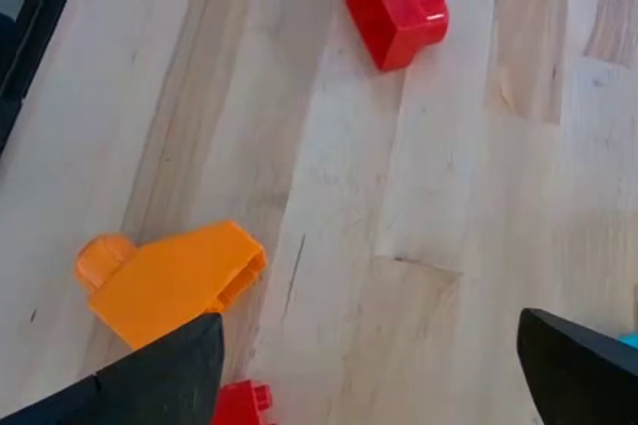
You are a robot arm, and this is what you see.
To spot the orange wedge-shaped block at (174, 279) near the beginning of an edge-to-edge sweep of the photo, should the sweep begin at the left or right edge?
left
Would an arrow drawn from the gripper pointing toward the orange wedge-shaped block at (174, 279) aim to the left or right?
left
